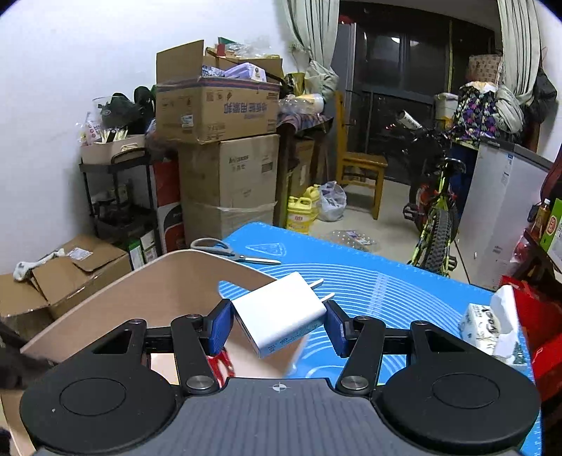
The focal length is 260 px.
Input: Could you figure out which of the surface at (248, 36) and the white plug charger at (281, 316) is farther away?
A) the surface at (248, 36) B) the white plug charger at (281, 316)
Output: A)
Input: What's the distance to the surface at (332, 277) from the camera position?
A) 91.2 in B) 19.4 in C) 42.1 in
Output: B)
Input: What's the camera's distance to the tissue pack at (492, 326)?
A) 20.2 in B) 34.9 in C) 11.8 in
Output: C)
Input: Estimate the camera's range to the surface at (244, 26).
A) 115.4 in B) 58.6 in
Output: B)
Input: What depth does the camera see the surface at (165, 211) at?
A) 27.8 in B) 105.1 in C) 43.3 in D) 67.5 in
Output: C)
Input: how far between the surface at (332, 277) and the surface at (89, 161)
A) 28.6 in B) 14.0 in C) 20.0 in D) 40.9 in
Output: D)
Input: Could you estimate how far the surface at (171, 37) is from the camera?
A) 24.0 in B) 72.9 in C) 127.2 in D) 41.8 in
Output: D)
